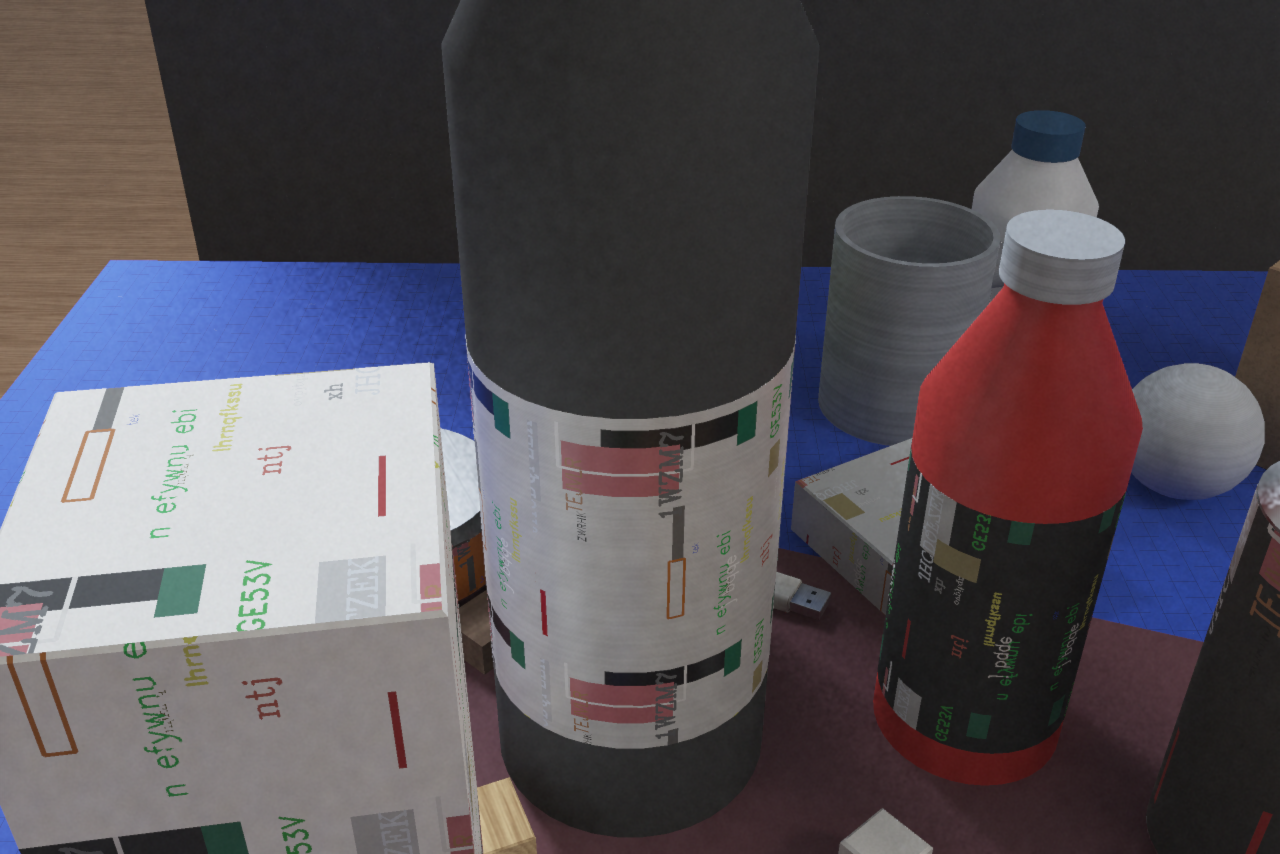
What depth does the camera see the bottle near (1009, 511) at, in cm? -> 35.0 centimeters
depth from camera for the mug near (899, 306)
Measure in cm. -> 53.3 centimeters
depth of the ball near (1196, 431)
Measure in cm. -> 50.4 centimeters
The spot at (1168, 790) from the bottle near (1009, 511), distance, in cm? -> 10.2 centimeters
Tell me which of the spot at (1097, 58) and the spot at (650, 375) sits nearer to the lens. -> the spot at (650, 375)
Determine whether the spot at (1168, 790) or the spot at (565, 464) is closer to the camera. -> the spot at (565, 464)
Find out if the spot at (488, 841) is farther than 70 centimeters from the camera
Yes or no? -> no
